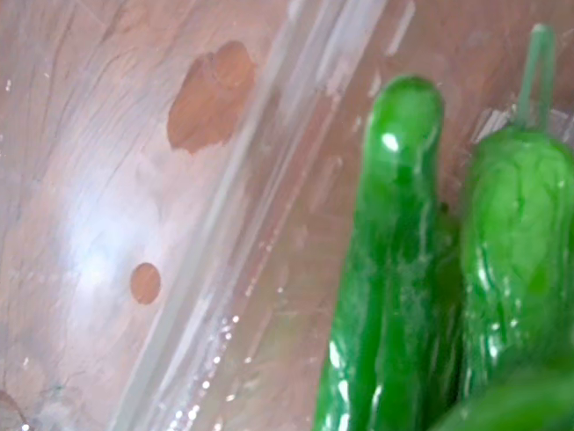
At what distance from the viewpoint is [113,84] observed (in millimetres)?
157

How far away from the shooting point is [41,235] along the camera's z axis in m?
0.164

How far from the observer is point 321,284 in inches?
5.26

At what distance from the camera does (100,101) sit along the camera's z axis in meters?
0.158

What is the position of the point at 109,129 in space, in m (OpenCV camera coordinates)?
(-0.042, -0.019, 0.157)

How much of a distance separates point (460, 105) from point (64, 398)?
11.9cm

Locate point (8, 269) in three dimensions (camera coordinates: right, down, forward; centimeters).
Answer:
(-7.0, 1.4, 16.8)

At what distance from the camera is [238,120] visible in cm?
14.4

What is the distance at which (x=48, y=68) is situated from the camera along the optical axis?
165mm

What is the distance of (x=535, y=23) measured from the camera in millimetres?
117

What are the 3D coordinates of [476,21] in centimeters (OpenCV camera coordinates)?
(4.1, -3.8, 12.2)

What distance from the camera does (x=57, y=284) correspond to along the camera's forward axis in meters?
0.162

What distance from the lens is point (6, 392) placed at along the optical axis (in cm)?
16.6
